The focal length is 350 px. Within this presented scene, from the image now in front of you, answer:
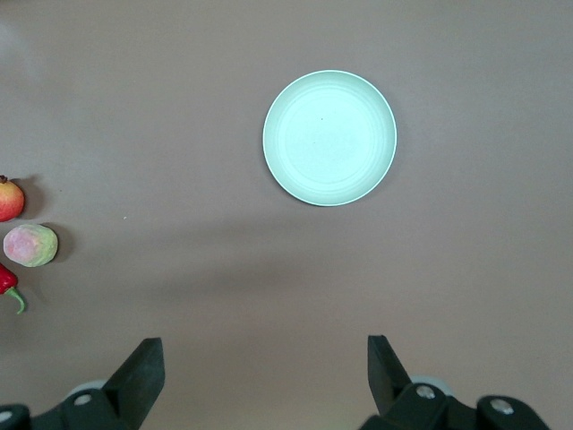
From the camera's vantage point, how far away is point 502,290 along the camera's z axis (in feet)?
2.050

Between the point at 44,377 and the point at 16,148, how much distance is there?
1.483 ft

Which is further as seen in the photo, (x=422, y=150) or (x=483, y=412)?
(x=422, y=150)

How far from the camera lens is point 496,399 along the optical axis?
0.323 ft

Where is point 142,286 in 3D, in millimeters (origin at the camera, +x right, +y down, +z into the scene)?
(-276, 132, 654)

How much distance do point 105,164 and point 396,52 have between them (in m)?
0.548

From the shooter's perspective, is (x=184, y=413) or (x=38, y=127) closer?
(x=38, y=127)

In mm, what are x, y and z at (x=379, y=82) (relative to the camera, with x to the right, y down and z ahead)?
(154, -227, 587)

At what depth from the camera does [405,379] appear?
0.115 meters

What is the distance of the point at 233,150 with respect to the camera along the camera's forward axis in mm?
614

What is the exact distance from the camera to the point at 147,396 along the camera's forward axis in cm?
13.1

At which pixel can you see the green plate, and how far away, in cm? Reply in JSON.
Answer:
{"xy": [330, 138], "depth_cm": 59.9}

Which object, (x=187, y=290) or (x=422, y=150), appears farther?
(x=187, y=290)

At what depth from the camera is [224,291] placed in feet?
2.127

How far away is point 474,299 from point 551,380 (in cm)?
21.6

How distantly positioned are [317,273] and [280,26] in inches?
17.10

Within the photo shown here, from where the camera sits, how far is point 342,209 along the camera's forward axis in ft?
2.029

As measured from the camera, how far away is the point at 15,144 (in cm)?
62.8
